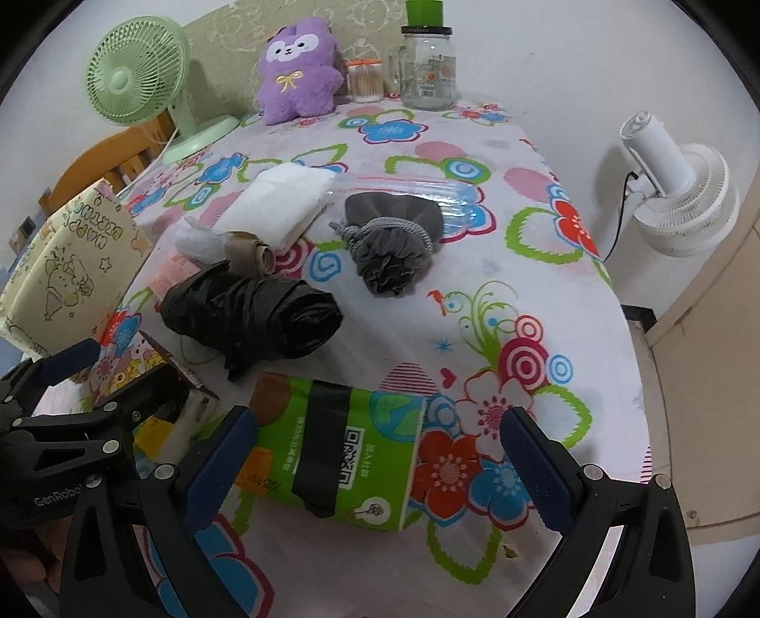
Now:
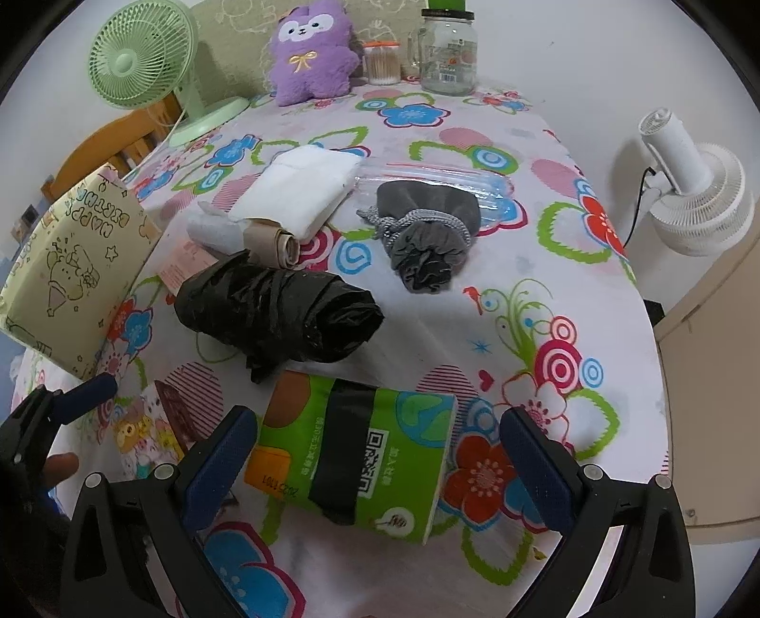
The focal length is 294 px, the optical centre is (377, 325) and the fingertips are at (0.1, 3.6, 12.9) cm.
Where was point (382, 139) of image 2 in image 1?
[360, 155]
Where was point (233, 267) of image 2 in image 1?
[213, 275]
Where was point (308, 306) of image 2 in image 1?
[273, 306]
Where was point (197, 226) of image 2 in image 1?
[184, 239]
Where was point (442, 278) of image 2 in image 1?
[403, 281]
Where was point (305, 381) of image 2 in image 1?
[285, 382]
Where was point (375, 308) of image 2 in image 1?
[335, 308]
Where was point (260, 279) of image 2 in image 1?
[237, 285]
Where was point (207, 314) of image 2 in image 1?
[188, 318]
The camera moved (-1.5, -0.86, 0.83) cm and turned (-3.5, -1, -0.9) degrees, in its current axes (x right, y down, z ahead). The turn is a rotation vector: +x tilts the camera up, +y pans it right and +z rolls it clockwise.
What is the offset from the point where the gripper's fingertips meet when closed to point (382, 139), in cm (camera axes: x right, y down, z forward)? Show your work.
Same point in image 1: (360, 155)
Lens distortion: too large to triangulate
Depth ≈ 24.8 cm
Right of the camera ≈ 0.5 cm
Down from the camera ≈ -18.4 cm
From the fingertips = (right, down, depth) - fingertips = (0.5, -18.4, 24.8) - (0.1, 3.6, 12.9) = (0.4, -22.0, 11.9) cm
Between the fingers? no
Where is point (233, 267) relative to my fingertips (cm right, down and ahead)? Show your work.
Same point in image 1: (213, 275)
Lens distortion: too large to triangulate
Depth ≈ 13.7 cm
Right of the camera ≈ -7.4 cm
Down from the camera ≈ -3.0 cm
From the fingertips = (right, down, depth) - fingertips = (-7.4, -3.0, 13.7) - (0.1, 3.6, 12.9) = (-7.5, -6.6, 0.8) cm
Between the fingers? no
